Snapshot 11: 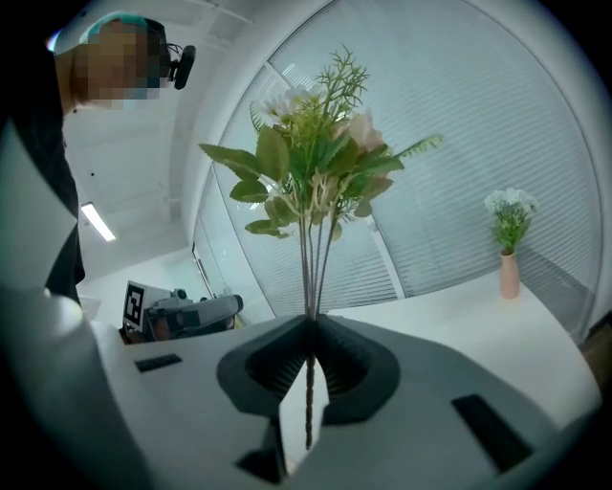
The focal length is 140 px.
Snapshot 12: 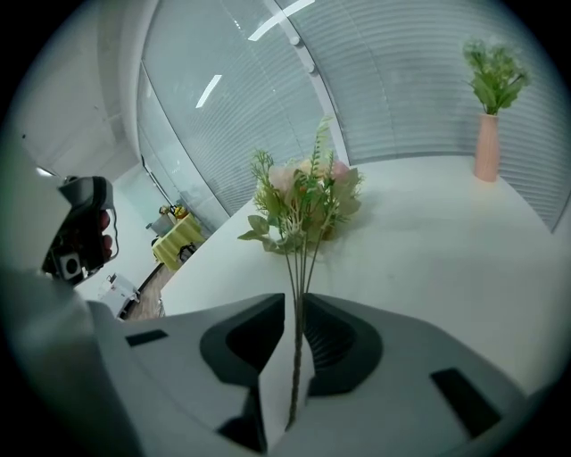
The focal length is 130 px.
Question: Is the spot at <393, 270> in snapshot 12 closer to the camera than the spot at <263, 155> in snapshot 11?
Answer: no

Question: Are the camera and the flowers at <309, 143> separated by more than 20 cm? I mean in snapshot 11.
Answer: no

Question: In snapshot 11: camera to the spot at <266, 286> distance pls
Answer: 115.1 cm

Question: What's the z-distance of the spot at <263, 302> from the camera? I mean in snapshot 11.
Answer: 127.3 cm

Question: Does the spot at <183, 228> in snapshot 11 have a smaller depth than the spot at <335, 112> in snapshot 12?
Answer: no

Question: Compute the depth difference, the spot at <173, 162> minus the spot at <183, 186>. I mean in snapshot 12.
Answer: -28.0 cm

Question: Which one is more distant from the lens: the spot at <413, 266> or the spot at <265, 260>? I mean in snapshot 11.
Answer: the spot at <265, 260>

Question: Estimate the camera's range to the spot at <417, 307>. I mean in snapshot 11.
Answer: 41.0 cm

